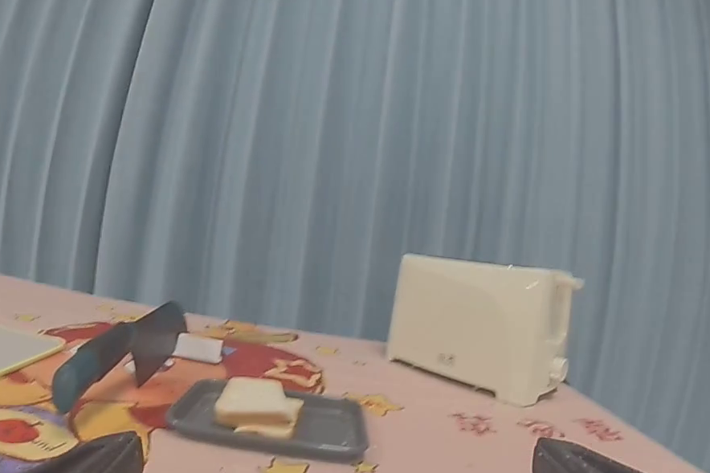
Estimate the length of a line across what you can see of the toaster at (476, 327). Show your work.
Real size ≈ 23.4 cm
Opposite edges: (391, 313), (566, 342)
Size in pixels = √((566 − 391)² + (342 − 313)²) = 177 px
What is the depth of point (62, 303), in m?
0.604
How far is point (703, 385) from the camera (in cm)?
113.9
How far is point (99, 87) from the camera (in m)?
1.207
